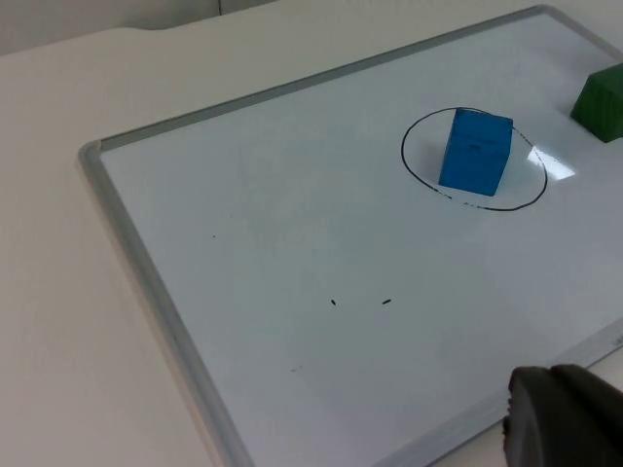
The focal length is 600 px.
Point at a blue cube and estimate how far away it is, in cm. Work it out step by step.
Location: (474, 152)
Edges: (467, 191), (487, 113)
Apparent span = sqrt((487 - 467)^2 + (191 - 113)^2) = 81 px
Actual span: about 6.9 cm
Depth = focal length * actual span / apparent span = 600 * 6.9 / 81 = 51.1 cm
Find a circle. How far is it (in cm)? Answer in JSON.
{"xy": [419, 175], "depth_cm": 54.6}
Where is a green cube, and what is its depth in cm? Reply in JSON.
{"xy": [602, 102], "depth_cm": 56.7}
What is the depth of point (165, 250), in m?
0.48
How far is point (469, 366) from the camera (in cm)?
42.2
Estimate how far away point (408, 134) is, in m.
0.58
